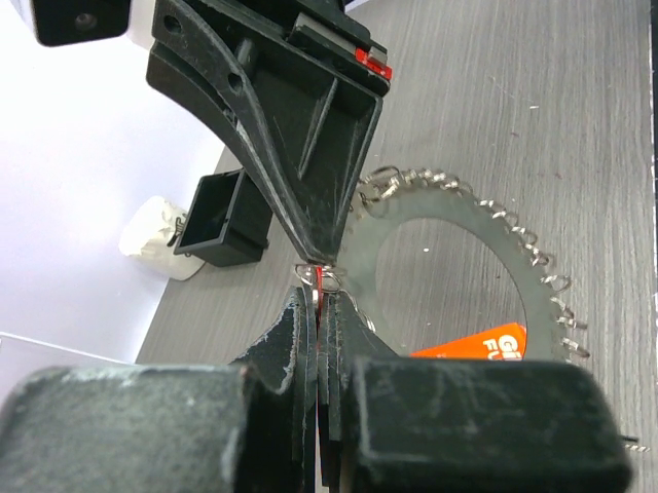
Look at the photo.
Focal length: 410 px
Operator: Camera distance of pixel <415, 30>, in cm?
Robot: 60.2
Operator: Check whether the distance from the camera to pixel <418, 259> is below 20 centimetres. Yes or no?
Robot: no
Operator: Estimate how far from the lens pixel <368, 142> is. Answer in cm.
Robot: 18.1
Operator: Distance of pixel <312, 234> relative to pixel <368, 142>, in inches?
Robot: 2.1
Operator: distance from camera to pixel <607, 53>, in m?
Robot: 0.390
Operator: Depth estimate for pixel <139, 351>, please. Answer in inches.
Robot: 27.5
